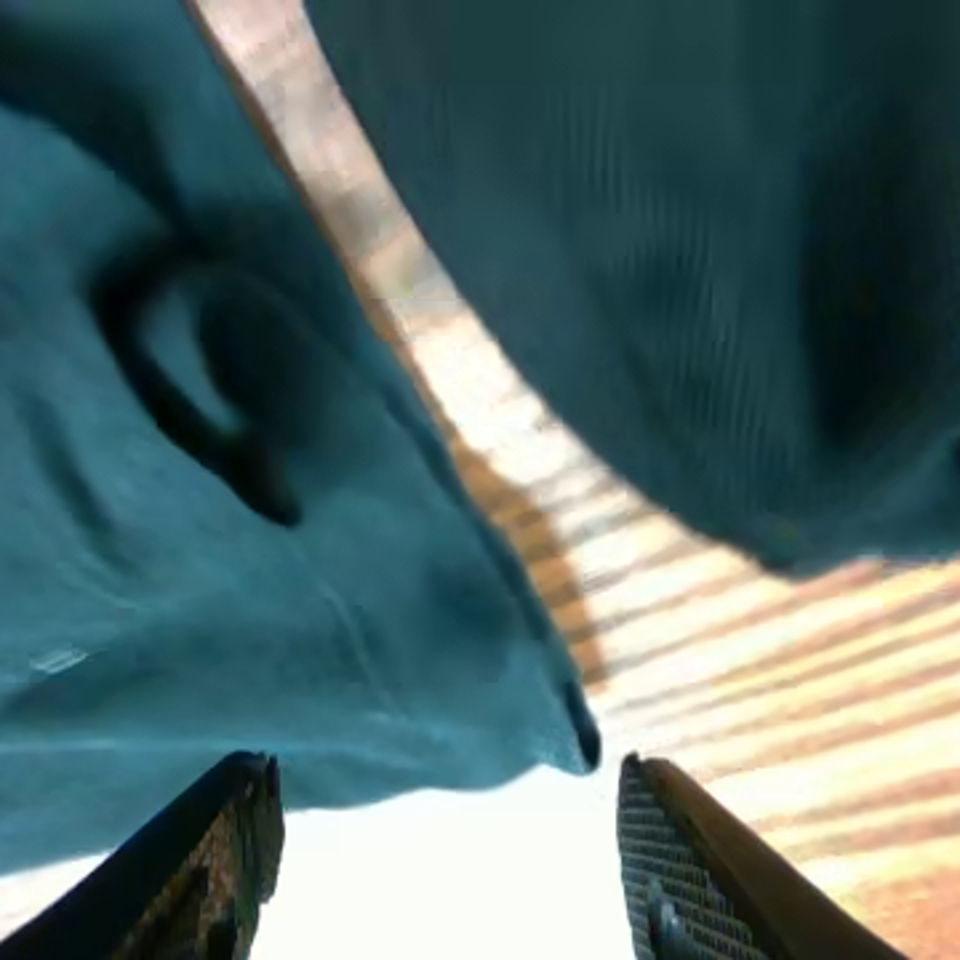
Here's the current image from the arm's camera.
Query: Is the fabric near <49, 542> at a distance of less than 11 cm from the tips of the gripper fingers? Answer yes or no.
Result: yes
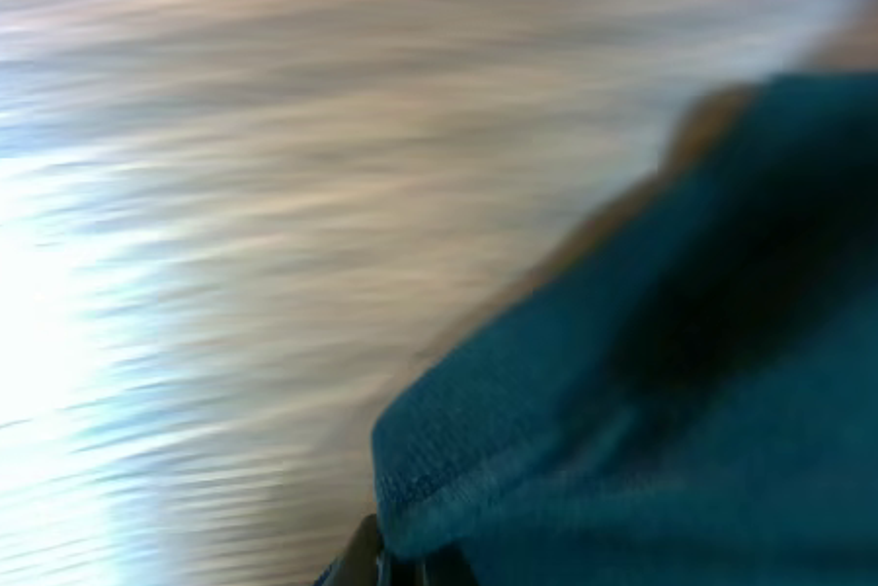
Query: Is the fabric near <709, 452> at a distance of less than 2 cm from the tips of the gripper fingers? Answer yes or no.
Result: no
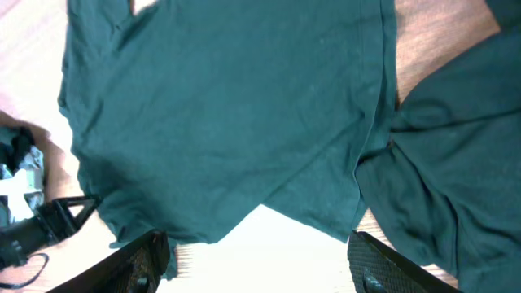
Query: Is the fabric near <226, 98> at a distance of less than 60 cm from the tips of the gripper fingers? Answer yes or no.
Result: yes
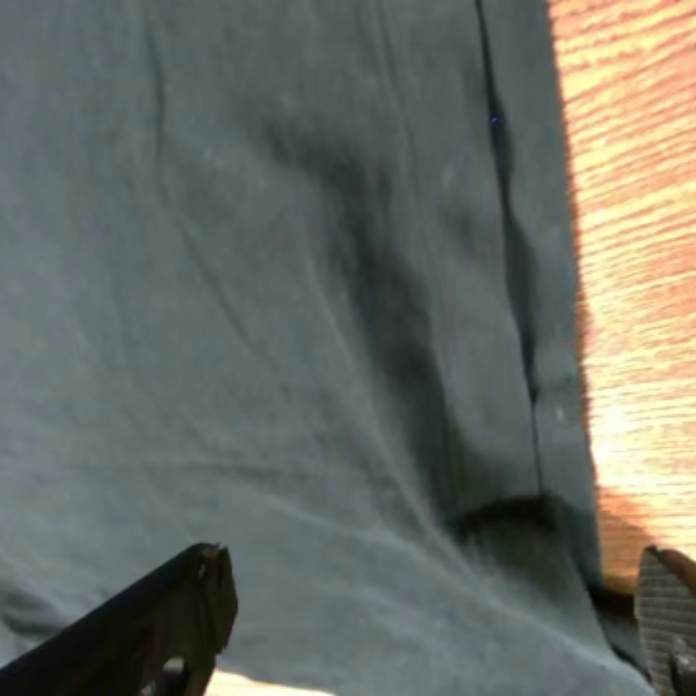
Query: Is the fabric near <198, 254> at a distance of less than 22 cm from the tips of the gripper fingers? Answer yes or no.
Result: yes
